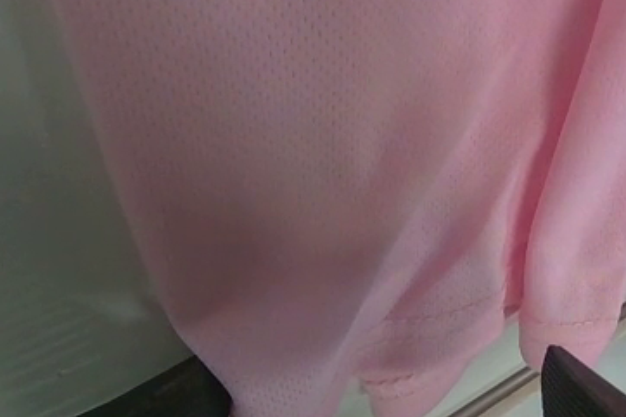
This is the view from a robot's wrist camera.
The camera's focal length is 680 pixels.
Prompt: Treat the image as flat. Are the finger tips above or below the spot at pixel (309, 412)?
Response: above

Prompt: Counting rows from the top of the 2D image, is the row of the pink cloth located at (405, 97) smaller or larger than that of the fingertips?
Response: smaller

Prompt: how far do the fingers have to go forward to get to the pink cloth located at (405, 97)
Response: about 1.3 cm

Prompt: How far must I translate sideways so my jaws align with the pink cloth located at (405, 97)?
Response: right by 0.6 cm

